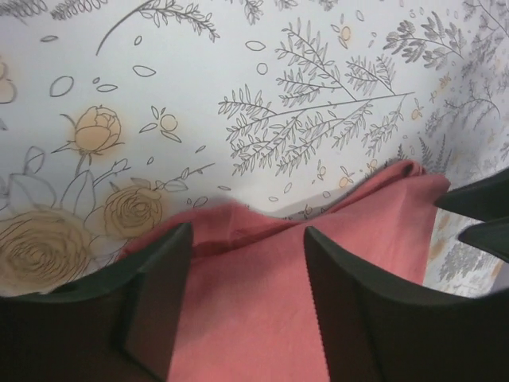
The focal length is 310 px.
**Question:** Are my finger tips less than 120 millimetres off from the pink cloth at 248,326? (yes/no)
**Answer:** Yes.

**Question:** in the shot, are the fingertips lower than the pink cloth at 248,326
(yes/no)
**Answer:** No.

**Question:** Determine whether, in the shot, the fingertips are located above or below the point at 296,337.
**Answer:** Above.

